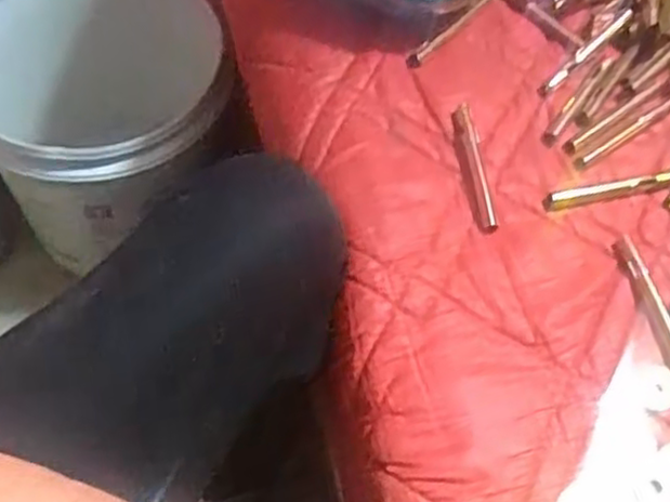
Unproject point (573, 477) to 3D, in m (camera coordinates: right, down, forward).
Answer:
(0.123, 0.117, 0.401)

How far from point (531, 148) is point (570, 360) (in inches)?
5.82

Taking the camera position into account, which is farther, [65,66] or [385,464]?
[65,66]

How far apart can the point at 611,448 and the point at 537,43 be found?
291 mm

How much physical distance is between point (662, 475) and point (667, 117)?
0.248 meters

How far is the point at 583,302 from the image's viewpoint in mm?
454

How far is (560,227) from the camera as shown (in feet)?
1.576

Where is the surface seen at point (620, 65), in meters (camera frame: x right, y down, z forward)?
(0.198, -0.129, 0.539)

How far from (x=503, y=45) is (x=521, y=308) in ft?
0.671

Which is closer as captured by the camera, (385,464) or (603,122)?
(385,464)

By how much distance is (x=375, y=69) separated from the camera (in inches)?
20.65

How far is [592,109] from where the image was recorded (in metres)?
0.523

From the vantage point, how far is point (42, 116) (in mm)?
970

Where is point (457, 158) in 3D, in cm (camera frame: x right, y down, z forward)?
(7.8, -5.9, 49.5)

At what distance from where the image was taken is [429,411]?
0.411m

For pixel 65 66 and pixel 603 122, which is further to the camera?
pixel 65 66

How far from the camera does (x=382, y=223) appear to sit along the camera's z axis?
18.13 inches

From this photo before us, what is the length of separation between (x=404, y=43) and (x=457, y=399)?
0.251 metres

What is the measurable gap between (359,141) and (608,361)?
19.9cm

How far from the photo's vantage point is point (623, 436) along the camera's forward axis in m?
0.414

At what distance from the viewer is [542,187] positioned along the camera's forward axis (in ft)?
1.633

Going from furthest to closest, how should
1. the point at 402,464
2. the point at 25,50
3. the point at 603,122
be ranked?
the point at 25,50
the point at 603,122
the point at 402,464

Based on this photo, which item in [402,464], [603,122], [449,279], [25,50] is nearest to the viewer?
[402,464]
